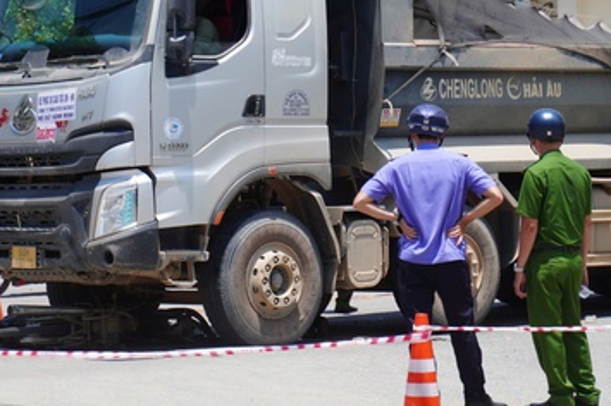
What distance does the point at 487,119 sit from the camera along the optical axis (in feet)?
49.1

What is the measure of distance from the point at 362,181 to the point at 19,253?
2.94m

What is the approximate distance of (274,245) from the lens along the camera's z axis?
535 inches

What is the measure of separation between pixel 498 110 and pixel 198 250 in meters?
3.26

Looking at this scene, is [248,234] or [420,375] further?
[248,234]

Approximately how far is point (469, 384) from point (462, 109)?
5100mm

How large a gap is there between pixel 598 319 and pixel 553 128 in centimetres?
595

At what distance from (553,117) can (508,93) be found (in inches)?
187

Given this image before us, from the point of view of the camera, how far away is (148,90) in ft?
42.2

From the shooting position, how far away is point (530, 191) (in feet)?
33.3

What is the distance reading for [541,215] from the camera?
33.4ft

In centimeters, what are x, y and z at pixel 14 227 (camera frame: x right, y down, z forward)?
(-220, 19, 1335)

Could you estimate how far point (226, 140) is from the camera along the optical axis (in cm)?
1331

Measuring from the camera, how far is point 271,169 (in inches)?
536

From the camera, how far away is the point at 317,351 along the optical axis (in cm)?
1342

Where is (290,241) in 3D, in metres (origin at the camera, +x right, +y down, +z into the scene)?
(-0.12, 0.30, 13.67)

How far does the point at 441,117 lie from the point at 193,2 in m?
3.43

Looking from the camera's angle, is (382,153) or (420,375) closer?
(420,375)

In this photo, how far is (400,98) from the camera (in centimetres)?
1430

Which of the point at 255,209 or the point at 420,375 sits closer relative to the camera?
the point at 420,375

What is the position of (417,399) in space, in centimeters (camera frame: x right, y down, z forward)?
(55, 96, 858)
